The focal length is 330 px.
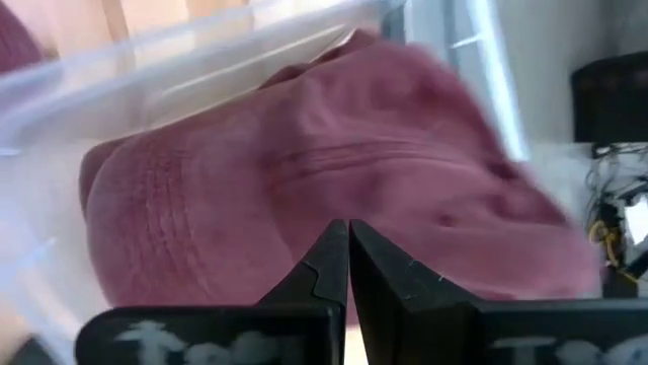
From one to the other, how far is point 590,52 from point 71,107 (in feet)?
9.269

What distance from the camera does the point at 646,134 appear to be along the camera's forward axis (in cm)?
181.7

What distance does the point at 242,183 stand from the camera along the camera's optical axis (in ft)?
0.540

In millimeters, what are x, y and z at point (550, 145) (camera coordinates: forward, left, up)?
(2010, -1405, 217)

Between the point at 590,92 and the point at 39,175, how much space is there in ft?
8.571

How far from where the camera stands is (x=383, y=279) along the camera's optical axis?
6.9 cm

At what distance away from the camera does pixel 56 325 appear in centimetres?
22.6

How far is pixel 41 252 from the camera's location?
0.220 meters

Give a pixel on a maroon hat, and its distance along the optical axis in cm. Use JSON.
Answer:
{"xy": [305, 152], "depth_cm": 16.0}

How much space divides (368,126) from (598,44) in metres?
2.837

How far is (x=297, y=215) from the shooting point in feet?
0.523

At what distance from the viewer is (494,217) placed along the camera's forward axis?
165 millimetres

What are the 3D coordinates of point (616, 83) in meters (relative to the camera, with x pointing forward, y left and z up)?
(1.881, -1.697, 0.560)

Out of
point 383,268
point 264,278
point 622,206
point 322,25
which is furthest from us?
point 622,206

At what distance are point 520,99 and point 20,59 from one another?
83.47 inches

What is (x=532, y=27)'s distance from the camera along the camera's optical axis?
182.5 centimetres

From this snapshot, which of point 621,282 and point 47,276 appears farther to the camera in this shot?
point 621,282

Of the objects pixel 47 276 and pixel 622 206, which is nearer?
pixel 47 276
